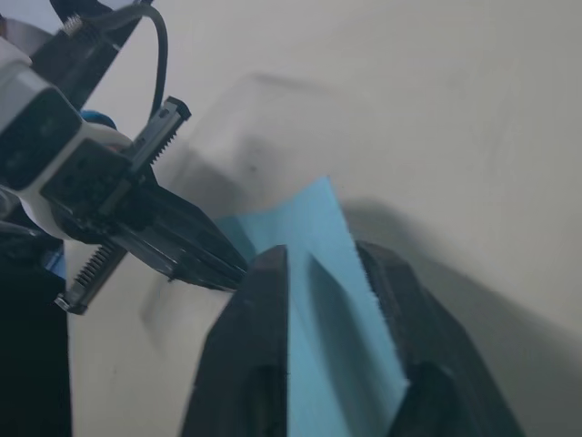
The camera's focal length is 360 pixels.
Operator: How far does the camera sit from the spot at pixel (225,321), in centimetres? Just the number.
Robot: 6.8
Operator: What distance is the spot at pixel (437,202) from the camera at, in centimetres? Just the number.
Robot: 11.1
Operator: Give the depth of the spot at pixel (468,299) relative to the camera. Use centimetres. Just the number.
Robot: 9.4
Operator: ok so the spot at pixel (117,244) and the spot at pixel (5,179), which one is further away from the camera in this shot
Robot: spot at pixel (117,244)
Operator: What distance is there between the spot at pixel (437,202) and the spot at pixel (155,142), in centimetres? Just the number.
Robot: 12.5
